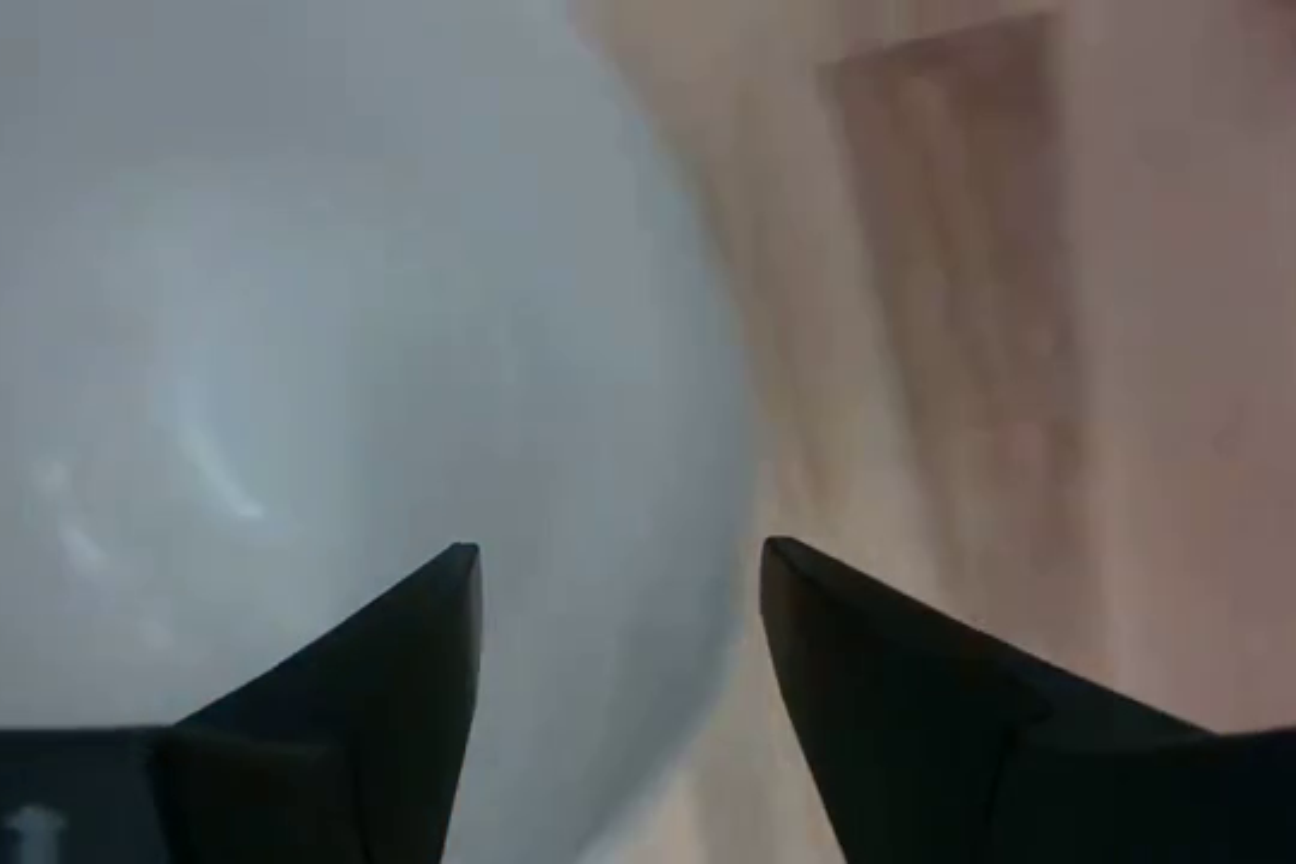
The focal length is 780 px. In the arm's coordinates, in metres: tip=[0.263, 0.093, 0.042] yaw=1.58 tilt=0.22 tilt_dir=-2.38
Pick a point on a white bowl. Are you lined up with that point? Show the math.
White bowl: at (253, 315)
Spot straight below the gripper: (632, 488)
Offset right in the image ≈ -0.078 m
Offset up in the image ≈ 0.035 m
Image right, in the arm's axes = (cos(yaw), sin(yaw)) = (cos(1.58), sin(1.58)) = (-0.009, 1.000)
Image up, in the arm's axes = (-sin(yaw), cos(yaw)) = (-1.000, -0.009)
Move = offset right × image right + offset up × image up = -0.078 × (-0.009, 1.000) + 0.035 × (-1.000, -0.009) = (-0.034, -0.078) m
Target = tip + move = (0.263, 0.093) + (-0.034, -0.078) = (0.229, 0.015) m
Distance to move = √((-0.034)² + (-0.078)²) = 0.085 m
Lined up (within 0.02 m)? 0.085 ≥ 0.02, so no
